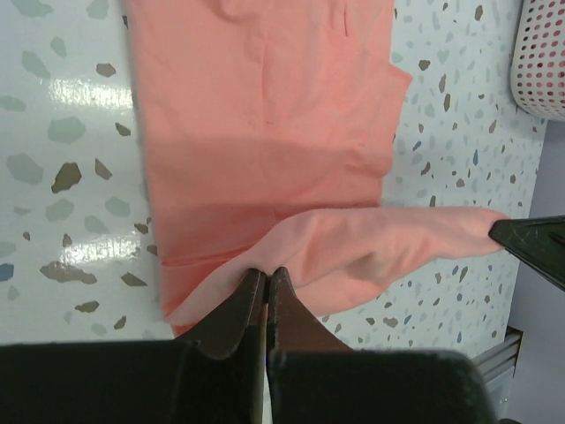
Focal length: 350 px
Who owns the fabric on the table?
I can't tell from the photo who owns it.
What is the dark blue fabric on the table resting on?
The fabric is pink, on a speckled surface.
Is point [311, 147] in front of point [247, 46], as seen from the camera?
No.
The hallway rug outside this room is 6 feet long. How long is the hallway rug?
The hallway rug is 6 feet long.
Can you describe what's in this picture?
A salmon-pink piece of fabric lies partly folded on a speckled white surface, with dark gripper parts at the edges and part of a perforated container in the top right corner.
